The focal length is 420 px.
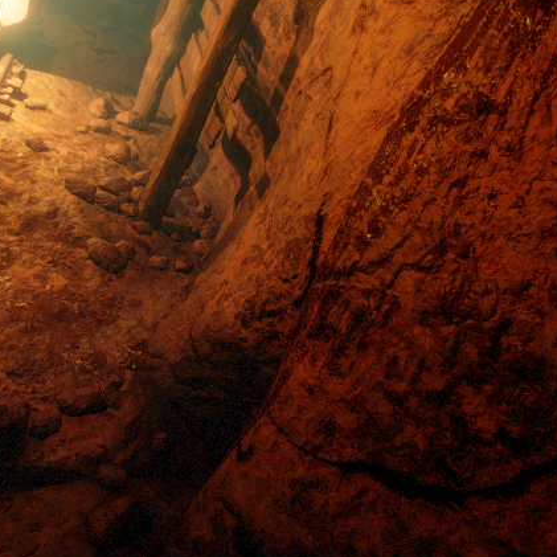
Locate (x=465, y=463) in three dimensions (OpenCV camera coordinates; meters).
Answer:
(0.69, 0.68, 1.55)

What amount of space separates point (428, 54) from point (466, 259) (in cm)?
116

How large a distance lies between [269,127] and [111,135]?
105 inches

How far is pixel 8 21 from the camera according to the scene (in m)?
5.15

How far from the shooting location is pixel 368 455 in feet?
6.06

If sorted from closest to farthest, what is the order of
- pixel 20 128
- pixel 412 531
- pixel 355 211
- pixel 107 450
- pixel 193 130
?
pixel 412 531
pixel 355 211
pixel 107 450
pixel 193 130
pixel 20 128

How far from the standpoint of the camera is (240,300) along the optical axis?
301 centimetres

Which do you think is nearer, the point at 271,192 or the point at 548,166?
the point at 548,166

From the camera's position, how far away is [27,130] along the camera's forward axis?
4991 mm

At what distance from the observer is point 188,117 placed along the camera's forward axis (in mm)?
4041

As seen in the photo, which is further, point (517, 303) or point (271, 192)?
point (271, 192)

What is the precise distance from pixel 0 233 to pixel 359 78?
3317mm

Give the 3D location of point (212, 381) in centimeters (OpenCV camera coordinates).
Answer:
(-49, 77, 316)

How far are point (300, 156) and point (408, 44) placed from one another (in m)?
1.19

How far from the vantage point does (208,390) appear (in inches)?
126

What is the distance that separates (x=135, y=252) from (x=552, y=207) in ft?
12.6

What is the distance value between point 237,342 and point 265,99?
9.47 feet

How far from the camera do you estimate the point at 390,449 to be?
5.85ft

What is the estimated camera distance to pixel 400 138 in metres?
2.06

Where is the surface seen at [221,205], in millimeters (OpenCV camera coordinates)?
(-751, -965, 5632)

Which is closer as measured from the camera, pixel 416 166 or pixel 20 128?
pixel 416 166

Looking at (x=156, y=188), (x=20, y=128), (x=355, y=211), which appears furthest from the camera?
(x=20, y=128)

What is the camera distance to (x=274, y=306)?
2.78 metres
